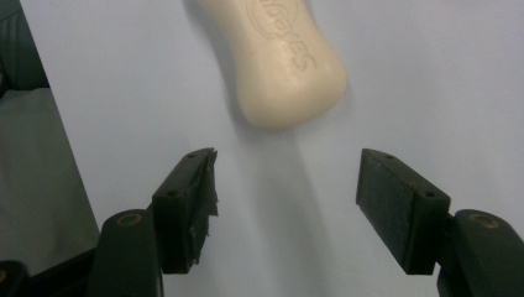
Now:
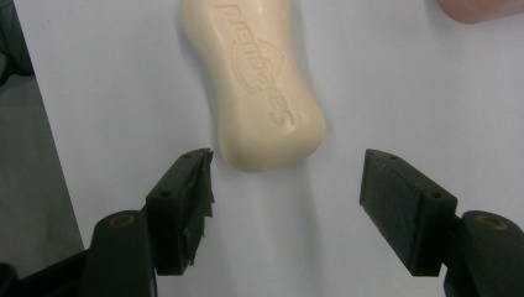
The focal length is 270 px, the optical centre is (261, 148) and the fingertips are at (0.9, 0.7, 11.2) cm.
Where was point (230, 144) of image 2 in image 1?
[252, 96]
